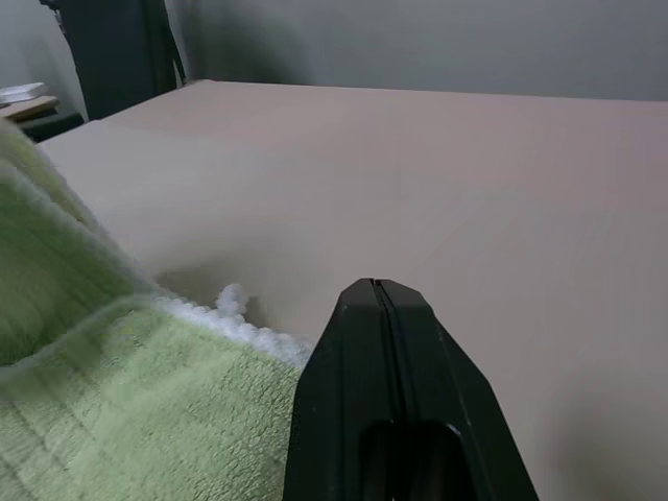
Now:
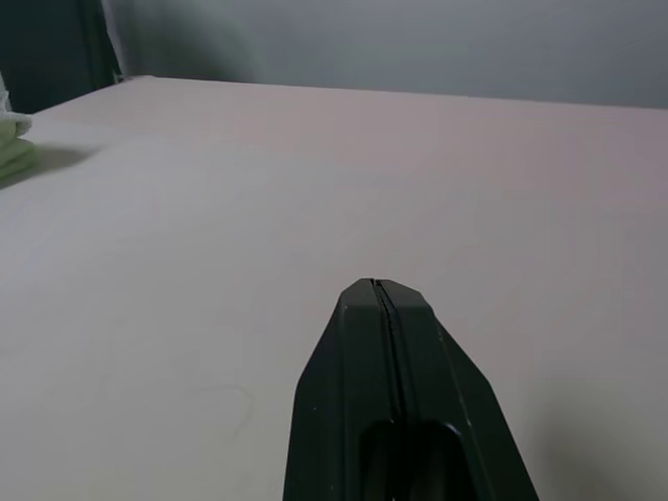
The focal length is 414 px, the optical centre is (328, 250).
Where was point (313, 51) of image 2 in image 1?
[370, 51]
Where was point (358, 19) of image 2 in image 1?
[417, 16]
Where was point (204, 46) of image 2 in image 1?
[263, 49]
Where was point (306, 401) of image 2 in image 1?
on the gripper
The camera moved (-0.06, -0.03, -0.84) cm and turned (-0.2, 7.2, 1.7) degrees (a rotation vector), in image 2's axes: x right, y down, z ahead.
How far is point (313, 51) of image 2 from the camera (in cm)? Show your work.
Match in image 1: (370, 51)
Lens distortion: small
Corrected for the turn = (370, 51) rotated by (0.2, -7.2, -1.7) degrees = (312, 50)
Shift in x = 312 - 313 = -1 px, too small to triangulate
Depth ≈ 79.6 cm
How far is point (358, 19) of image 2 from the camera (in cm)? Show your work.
Match in image 1: (417, 16)
Lens distortion: small
Corrected for the turn = (417, 16) rotated by (0.2, -7.2, -1.7) degrees = (357, 17)
Shift in y = 17 - 19 = -2 px, too small to triangulate
Depth ≈ 76.6 cm
